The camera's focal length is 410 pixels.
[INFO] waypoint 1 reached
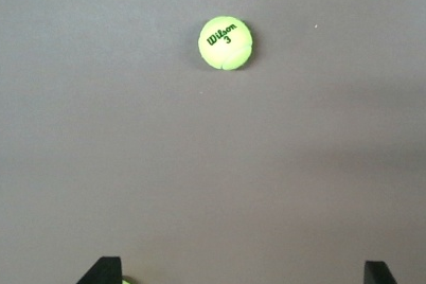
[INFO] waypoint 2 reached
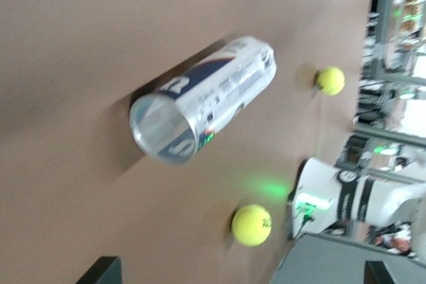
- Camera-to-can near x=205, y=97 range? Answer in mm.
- Roughly 391 millimeters
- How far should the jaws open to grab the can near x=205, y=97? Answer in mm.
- Roughly 68 millimeters
